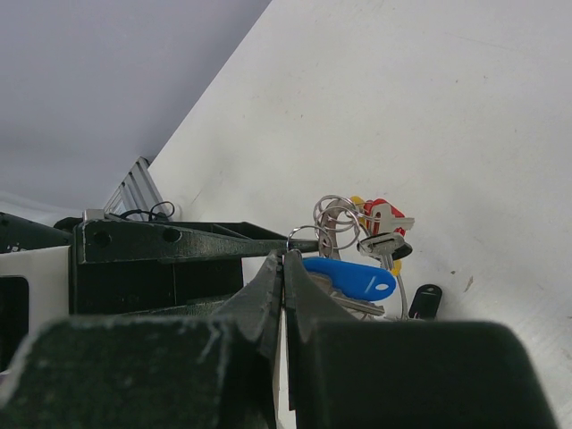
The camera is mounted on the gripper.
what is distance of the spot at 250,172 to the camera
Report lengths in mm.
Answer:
532 millimetres
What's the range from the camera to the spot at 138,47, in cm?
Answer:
65.4 centimetres
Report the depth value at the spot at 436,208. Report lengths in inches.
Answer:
13.5 inches
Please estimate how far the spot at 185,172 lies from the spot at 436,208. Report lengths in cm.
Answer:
45.9 centimetres
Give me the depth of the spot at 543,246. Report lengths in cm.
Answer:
27.9 centimetres
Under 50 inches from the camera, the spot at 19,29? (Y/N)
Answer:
Y
